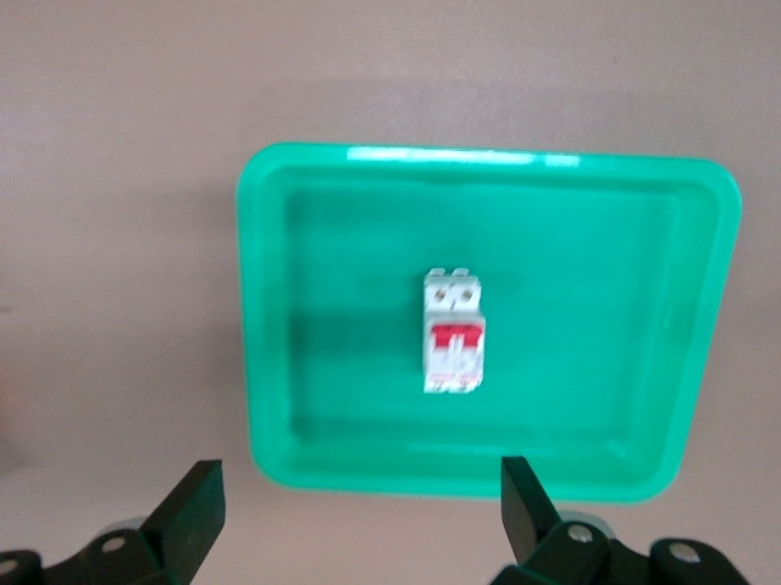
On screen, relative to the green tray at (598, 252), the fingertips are lower.
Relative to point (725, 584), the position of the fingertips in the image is higher.
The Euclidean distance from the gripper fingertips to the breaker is 0.146 m.
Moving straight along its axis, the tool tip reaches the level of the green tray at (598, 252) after 0.189 m.
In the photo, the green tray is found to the right of the gripper.
